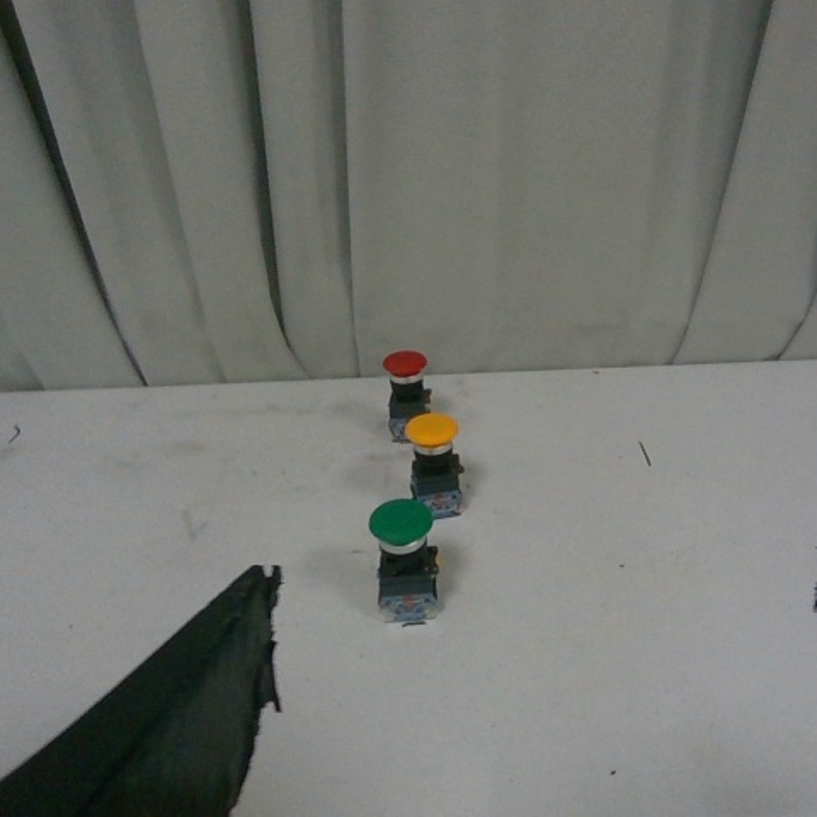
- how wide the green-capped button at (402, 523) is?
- Looks like 0.037 m.
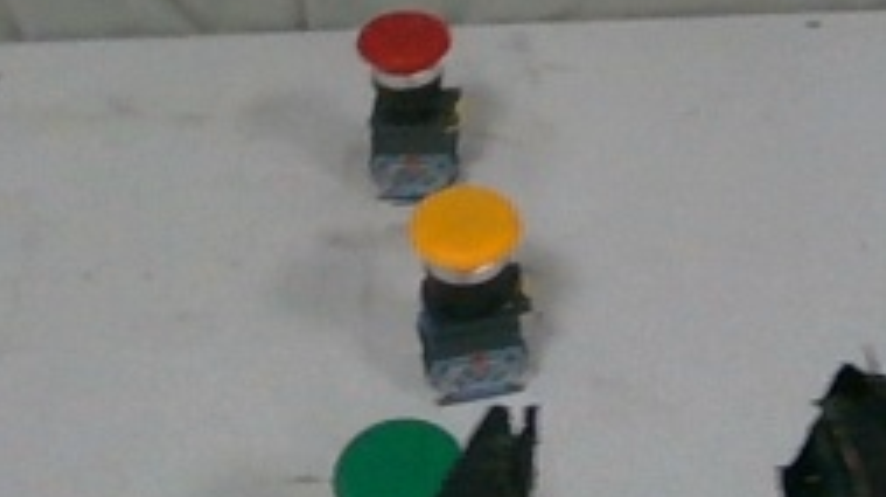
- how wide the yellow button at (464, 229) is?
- Looks like 0.035 m.
